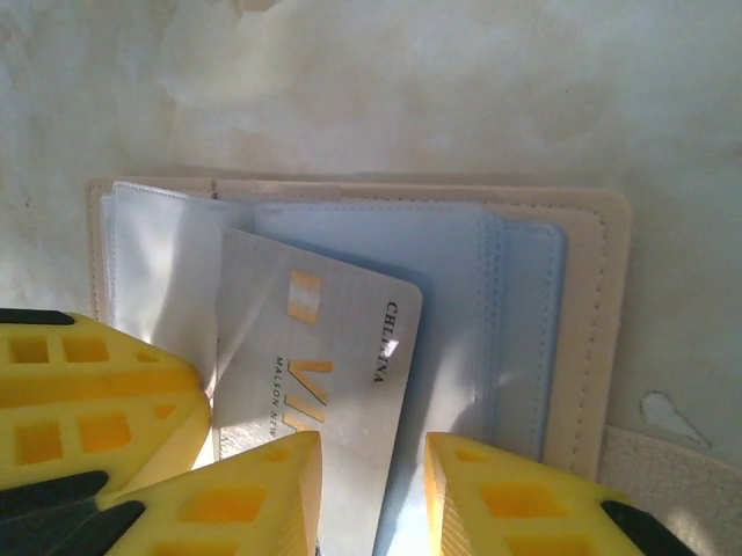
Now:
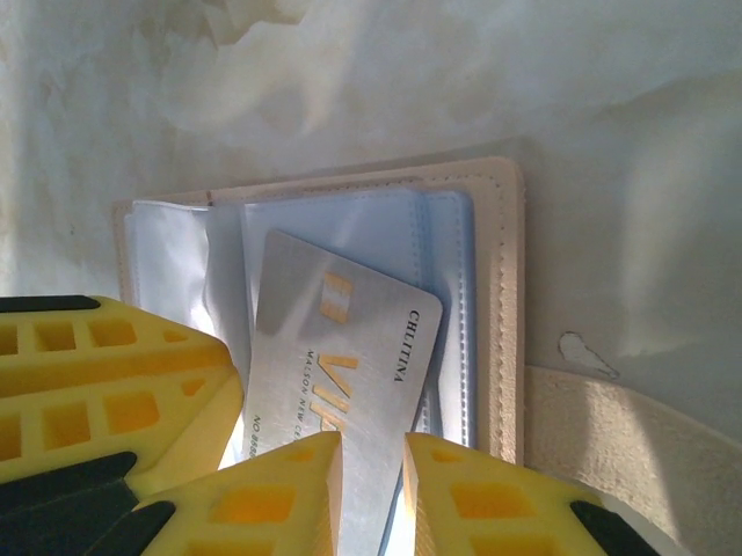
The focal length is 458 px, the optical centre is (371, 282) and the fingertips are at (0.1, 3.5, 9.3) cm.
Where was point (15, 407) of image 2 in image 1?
out of view
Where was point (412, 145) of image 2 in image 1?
[486, 160]
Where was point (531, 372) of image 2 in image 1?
[607, 432]
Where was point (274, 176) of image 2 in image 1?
[300, 173]
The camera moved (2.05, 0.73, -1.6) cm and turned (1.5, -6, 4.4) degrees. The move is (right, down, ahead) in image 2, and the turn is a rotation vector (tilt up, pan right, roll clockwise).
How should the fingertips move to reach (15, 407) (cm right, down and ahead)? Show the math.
In image 1: out of view, so can't triangulate
Estimated depth ≈ 8.7 cm
Right of the camera = (x - centre x) × depth / focal length = (15 - 371) × 8.7 / 458 = -6.8 cm
Down from the camera = (y - centre y) × depth / focal length = (407 - 282) × 8.7 / 458 = 2.4 cm
Offset = (right, down, depth) - fingertips = (-6.8, 2.4, 8.7) - (0.1, 3.5, 9.3) = (-6.9, -1.1, -0.6) cm
Between the fingers? no
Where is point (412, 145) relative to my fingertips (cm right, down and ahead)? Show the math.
In image 1: (486, 160)
Lens distortion: small
Without the rotation = (486, 160) rotated by (-1.5, 6, -4.4) degrees = (528, 159)
Shift in x = 528 - 412 = 116 px
Pixels from centre = 528 - 371 = 157 px
Depth = (focal length × move right - pixels from centre × move ahead) / shift = (458 × 2.05 - 157 × (-1.6)) / 116 = (938.9 - (-251.2)) / 116 = 1190.1 / 116 = 10.3 cm
Right of the camera = (x - centre x) × depth / focal length = (412 - 371) × 10.3 / 458 = 0.9 cm
Down from the camera = (y - centre y) × depth / focal length = (145 - 282) × 10.3 / 458 = -3.1 cm
Offset = (right, down, depth) - fingertips = (0.9, -3.1, 10.3) - (0.1, 3.5, 9.3) = (0.8, -6.6, 1.0) cm
Between the fingers? no
